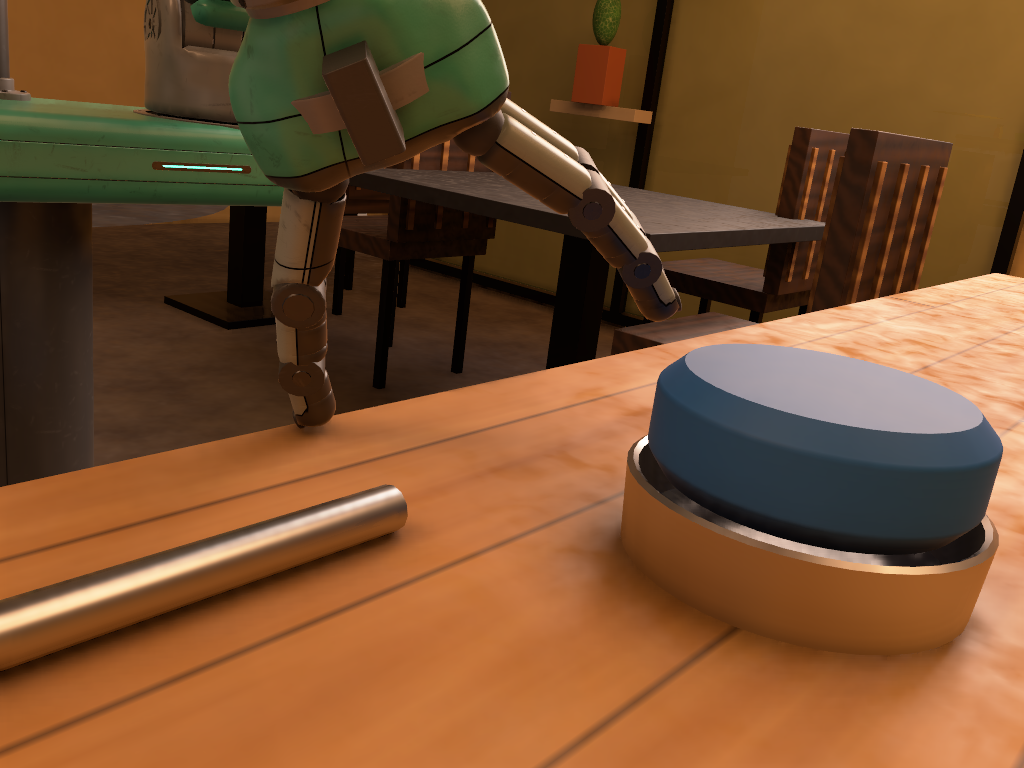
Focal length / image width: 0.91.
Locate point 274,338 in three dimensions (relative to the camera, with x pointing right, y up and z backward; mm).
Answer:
(-862, 165, -3407)

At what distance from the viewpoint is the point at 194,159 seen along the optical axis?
3.016 ft

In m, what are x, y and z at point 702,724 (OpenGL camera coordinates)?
(0.048, -0.086, -0.236)

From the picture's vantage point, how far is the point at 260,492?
1.097ft

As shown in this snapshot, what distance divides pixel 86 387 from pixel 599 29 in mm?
3256

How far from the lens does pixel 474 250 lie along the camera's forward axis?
10.198 feet

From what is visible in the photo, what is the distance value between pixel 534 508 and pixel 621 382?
0.631 ft

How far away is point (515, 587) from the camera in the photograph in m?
0.29

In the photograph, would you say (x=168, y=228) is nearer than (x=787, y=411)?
No

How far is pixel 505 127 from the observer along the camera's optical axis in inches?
12.58

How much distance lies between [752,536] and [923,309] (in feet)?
2.15

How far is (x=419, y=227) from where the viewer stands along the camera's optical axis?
284.5cm

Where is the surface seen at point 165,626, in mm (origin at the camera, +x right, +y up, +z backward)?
(-92, -64, -249)

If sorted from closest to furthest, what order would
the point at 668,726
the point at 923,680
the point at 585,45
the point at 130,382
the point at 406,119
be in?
the point at 668,726 → the point at 923,680 → the point at 406,119 → the point at 130,382 → the point at 585,45

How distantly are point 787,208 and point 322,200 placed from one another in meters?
2.51

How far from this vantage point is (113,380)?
108.79 inches

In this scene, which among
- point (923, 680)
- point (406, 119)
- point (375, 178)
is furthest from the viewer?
point (375, 178)

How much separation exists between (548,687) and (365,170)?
0.592 feet

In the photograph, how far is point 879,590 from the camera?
0.27 meters

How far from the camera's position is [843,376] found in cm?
32.7

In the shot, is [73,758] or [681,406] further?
[681,406]

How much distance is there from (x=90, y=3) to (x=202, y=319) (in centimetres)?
234.5

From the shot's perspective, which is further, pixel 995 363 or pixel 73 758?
pixel 995 363
